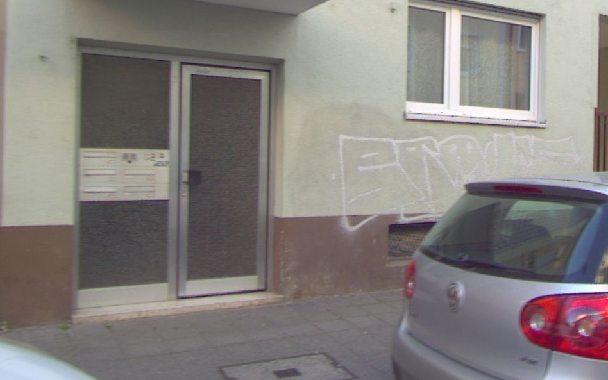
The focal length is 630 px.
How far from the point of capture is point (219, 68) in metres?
5.87

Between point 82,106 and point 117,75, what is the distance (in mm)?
388

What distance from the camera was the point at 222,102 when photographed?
5.91m

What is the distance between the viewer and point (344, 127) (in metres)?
6.17

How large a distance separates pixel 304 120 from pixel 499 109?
2.56 meters

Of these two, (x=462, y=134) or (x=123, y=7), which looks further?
(x=462, y=134)

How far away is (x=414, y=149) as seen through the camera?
655cm

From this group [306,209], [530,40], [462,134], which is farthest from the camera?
[530,40]

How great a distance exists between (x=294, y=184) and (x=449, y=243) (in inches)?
115

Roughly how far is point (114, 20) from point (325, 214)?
2513 millimetres

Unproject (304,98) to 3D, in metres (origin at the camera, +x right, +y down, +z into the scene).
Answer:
(0.02, -0.84, 5.99)

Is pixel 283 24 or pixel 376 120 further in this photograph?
pixel 376 120

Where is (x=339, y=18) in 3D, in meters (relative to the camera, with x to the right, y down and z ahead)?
(0.35, -1.61, 6.08)

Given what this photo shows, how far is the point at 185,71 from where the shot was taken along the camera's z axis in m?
5.72

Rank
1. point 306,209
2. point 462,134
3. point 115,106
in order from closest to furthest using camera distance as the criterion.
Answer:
1. point 115,106
2. point 306,209
3. point 462,134

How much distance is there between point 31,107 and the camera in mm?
5055

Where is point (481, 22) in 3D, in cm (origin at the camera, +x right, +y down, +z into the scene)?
(215, -195, 738)

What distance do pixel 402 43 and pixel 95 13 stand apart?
10.0 feet

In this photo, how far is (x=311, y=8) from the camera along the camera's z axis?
19.5 ft

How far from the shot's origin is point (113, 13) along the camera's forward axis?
530 cm

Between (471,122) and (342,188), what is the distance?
1736 millimetres

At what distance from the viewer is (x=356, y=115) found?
6.25 meters

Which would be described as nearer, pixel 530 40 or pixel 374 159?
pixel 374 159
